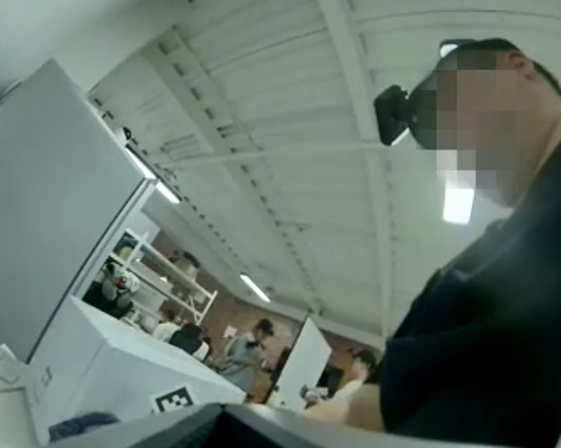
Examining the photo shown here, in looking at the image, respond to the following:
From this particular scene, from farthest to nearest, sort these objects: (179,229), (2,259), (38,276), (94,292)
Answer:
(179,229)
(94,292)
(38,276)
(2,259)

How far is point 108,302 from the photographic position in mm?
1684

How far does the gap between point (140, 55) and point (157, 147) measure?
141.5 centimetres

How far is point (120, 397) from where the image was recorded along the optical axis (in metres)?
0.302

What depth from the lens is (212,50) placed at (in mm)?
1849

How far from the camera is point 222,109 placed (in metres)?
2.332

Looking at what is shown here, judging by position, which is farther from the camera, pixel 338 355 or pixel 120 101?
pixel 338 355

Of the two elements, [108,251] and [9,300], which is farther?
[108,251]

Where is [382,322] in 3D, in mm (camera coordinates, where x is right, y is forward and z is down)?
(1779, 4181, 1579)

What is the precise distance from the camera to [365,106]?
1.622m

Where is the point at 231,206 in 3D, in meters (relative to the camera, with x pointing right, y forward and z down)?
(-0.672, 3.576, -0.248)

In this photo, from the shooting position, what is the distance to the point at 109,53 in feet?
3.575

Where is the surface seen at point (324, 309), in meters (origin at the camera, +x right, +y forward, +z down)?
(0.879, 4.784, 1.569)

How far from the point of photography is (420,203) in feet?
7.497

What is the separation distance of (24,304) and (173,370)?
0.528 meters

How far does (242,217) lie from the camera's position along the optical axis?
3646mm

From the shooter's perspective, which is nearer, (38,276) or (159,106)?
(38,276)

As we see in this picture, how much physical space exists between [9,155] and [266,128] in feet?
6.918

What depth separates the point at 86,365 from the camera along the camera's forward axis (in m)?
0.279

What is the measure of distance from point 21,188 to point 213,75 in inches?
77.27

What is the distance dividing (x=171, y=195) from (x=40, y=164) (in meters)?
2.817

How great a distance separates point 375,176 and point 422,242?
1041 millimetres

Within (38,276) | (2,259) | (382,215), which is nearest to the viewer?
(2,259)
